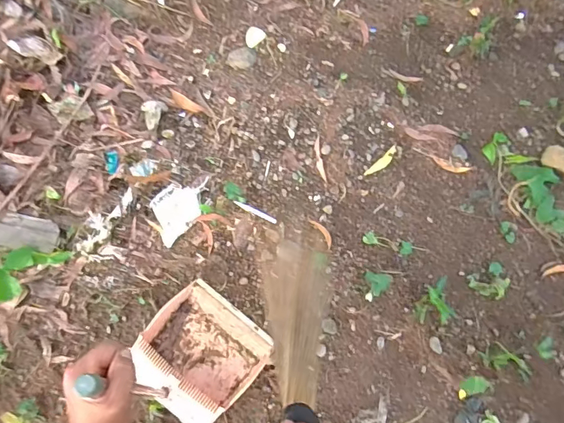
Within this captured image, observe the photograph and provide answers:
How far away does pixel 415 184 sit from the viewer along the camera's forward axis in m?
1.219

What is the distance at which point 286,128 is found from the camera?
1.261m

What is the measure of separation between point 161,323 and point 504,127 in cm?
109.7

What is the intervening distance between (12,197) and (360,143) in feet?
3.044

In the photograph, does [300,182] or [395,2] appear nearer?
[300,182]

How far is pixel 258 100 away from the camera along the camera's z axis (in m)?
1.279

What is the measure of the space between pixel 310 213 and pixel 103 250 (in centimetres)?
54.3

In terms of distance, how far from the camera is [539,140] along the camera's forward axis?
126.8 centimetres

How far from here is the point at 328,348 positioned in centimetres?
108.9

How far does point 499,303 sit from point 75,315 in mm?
1080

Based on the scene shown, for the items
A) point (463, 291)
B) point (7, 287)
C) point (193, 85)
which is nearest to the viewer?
point (7, 287)

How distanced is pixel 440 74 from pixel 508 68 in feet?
0.685

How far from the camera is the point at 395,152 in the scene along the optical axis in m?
1.237

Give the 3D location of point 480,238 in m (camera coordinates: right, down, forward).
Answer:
(0.531, 0.073, 1.181)

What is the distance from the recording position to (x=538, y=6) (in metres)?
1.379

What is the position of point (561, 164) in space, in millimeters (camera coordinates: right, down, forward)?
(781, -131, 1233)

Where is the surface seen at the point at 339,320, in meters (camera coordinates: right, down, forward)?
(0.143, 0.271, 1.104)

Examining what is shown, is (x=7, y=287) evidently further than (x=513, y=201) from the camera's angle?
No

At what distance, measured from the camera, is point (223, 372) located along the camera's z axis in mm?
1069

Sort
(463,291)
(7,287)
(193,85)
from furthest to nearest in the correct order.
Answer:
1. (193,85)
2. (463,291)
3. (7,287)

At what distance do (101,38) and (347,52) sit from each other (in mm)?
716

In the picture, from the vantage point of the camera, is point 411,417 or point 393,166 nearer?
point 411,417

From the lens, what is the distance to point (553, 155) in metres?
1.245
